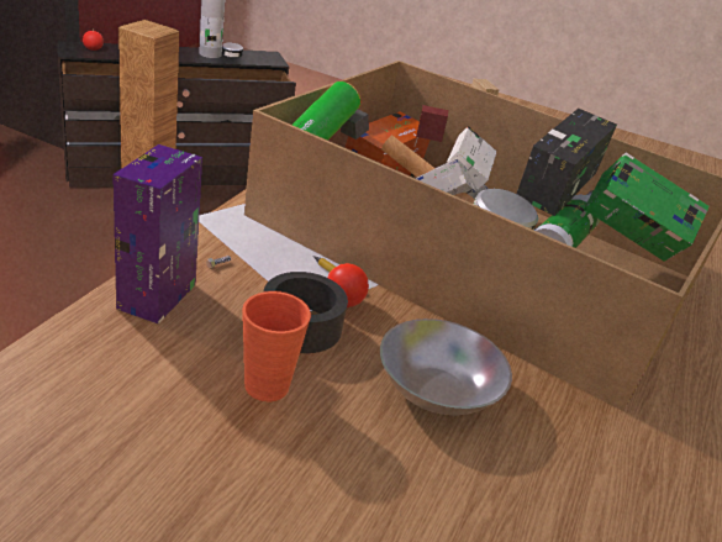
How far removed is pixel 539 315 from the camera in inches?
35.42

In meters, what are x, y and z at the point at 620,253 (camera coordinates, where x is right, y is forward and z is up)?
(0.421, 1.212, 0.028)

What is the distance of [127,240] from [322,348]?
0.260 meters

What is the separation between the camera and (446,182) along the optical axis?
99.8 cm

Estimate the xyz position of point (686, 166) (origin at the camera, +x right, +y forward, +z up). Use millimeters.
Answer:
(488, 1123, 157)

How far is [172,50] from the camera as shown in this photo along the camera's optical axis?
8.035 ft

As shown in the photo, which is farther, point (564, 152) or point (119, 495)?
point (564, 152)

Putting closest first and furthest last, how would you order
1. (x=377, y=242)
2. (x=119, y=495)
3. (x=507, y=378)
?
(x=119, y=495), (x=507, y=378), (x=377, y=242)

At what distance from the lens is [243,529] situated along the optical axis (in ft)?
2.158

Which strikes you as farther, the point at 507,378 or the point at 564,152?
the point at 564,152

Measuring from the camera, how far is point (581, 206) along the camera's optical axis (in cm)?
105.9

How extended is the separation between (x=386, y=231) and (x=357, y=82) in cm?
36.1

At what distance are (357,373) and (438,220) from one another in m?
0.220

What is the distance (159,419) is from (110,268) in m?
1.853

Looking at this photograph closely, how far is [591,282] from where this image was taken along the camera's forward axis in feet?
2.774

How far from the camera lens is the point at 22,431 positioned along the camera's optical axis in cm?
70.4

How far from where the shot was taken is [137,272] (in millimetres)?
840
